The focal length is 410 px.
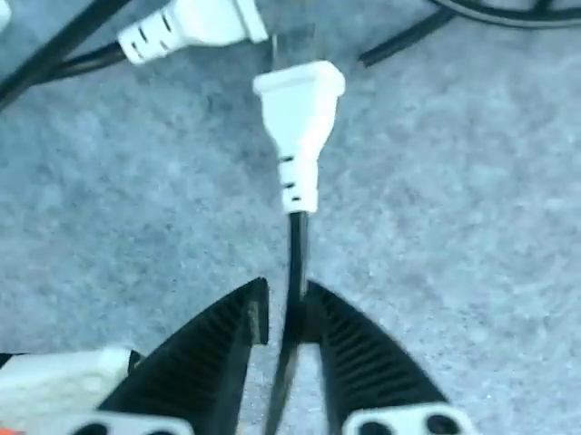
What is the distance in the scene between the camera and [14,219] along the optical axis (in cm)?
14.2

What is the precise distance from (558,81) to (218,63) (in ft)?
0.330

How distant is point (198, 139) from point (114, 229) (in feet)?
0.149

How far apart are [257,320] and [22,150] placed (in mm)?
94

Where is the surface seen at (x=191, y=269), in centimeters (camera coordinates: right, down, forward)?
(-4.0, 1.9, 15.0)

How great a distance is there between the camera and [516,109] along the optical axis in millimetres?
125

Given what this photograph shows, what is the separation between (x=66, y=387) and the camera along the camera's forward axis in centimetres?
15.4

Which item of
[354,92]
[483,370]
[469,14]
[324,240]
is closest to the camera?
[469,14]

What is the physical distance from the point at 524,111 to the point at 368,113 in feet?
0.155

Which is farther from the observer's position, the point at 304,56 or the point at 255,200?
the point at 255,200

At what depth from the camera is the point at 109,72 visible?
121 millimetres

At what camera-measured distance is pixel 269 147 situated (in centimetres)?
13.1

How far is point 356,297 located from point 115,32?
0.385ft

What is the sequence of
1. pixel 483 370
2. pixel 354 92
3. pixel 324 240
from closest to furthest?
pixel 354 92 → pixel 324 240 → pixel 483 370

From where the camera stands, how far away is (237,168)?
134 mm

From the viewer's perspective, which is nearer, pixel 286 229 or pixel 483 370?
pixel 286 229

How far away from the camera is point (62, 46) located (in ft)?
0.383

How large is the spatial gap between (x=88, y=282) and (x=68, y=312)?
0.017m

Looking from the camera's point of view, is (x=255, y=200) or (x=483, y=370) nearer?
(x=255, y=200)

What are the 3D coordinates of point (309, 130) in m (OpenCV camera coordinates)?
(0.002, -0.024, 0.110)

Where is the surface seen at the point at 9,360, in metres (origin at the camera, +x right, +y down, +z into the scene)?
(-0.115, 0.056, 0.161)

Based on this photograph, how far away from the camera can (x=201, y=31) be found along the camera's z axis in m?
0.107

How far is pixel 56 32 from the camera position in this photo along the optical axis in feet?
0.385
